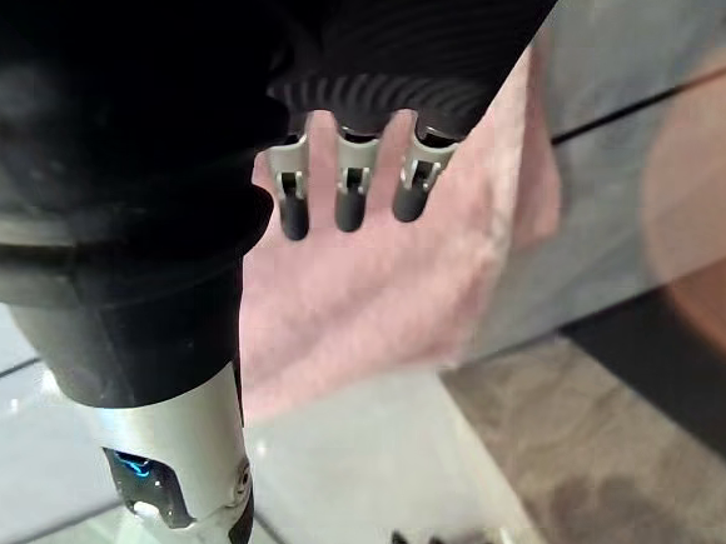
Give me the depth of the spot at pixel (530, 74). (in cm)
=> Around 35.4 cm
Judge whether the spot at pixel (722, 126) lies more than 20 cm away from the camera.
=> Yes
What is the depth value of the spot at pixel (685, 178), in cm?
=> Around 43.9 cm
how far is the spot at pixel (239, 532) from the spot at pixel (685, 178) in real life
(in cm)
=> Around 54.5 cm
